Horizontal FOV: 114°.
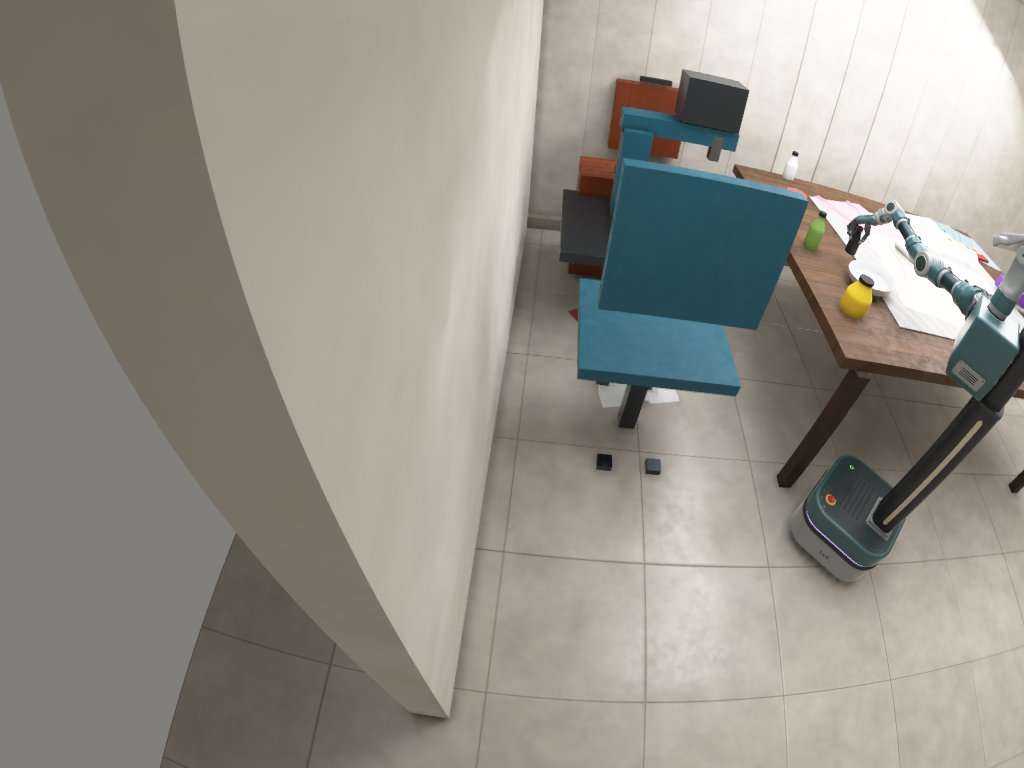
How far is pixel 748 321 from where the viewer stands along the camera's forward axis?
1.423 metres

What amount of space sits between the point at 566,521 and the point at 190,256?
1.752m

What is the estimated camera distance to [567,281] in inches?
111.61

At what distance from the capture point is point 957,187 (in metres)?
2.469

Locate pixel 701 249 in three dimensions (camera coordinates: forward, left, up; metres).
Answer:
(1.274, -0.504, 0.357)

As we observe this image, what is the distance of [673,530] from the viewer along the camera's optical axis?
1.800 m

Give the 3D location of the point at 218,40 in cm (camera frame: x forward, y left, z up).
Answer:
(14.2, 11.1, 13.0)

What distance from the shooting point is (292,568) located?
45.1 centimetres

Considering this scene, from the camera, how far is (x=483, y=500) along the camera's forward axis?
73.37 inches

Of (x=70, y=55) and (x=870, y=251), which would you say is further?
(x=870, y=251)

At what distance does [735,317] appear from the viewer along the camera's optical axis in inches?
55.87

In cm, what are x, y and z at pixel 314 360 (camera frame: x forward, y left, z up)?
(29.2, 11.8, 1.4)

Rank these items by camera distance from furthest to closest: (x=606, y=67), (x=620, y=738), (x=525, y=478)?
1. (x=606, y=67)
2. (x=525, y=478)
3. (x=620, y=738)

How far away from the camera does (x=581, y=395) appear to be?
7.370ft

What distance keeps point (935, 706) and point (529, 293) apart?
2.762 m

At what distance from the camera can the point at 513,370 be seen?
2.333m

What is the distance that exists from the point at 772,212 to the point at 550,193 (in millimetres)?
2116

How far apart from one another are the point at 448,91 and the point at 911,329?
1.932m

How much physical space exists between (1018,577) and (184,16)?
3.172 metres

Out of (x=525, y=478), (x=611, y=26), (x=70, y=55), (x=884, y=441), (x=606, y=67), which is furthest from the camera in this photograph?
(x=606, y=67)

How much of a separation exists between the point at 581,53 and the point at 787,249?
6.275 feet

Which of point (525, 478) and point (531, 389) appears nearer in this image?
point (525, 478)

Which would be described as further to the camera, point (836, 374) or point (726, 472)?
point (836, 374)
